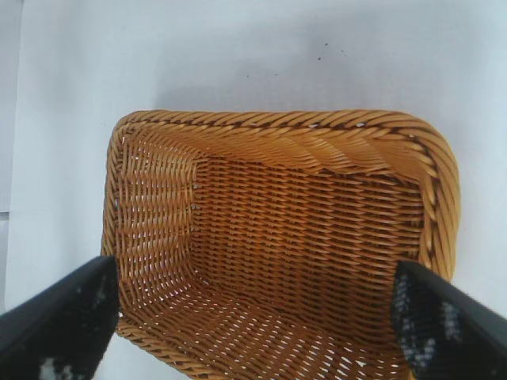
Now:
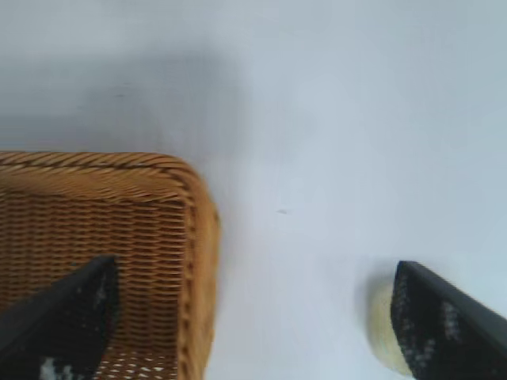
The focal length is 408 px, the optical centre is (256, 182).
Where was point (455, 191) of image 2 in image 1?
out of view
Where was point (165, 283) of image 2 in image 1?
[368, 267]
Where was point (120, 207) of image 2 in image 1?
[318, 178]
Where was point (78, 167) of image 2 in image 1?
[289, 128]
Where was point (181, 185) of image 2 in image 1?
[419, 149]
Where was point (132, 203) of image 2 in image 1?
[332, 174]
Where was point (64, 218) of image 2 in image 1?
[261, 187]
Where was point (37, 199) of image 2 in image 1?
[237, 167]
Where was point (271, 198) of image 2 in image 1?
out of view
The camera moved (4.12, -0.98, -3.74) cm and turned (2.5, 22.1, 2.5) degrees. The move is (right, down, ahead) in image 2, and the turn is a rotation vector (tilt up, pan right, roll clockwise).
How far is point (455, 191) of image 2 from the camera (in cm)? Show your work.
Same point in image 1: out of view, so can't triangulate
Depth ≈ 28.9 cm
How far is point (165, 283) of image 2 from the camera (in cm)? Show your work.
Same point in image 1: (368, 267)
Lens distortion: small
Without the rotation = (368, 267) rotated by (-2.5, -22.1, -2.5) degrees = (212, 282)
Parallax in x = 212 - 165 = 47 px
Pixels from centre = 212 - 256 = -44 px
Depth = (focal length × move right - pixels from centre × move ahead) / parallax = (408 × 4.12 - (-44) × (-3.74)) / 47 = (1680.96 - 164.56) / 47 = 1516.4 / 47 = 32.3 cm
